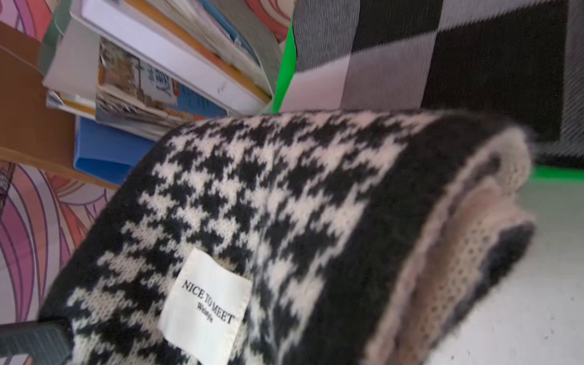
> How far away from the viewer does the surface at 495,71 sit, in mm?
Roughly 183 millimetres.
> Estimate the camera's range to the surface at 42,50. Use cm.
Roughly 46.2 centimetres.
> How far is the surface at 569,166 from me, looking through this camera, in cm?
Roughly 15.2 centimetres.
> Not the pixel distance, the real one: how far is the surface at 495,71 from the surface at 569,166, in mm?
Roughly 72 millimetres.
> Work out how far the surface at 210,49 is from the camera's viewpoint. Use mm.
Roughly 399 millimetres.
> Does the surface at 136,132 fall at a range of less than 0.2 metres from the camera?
Nope.
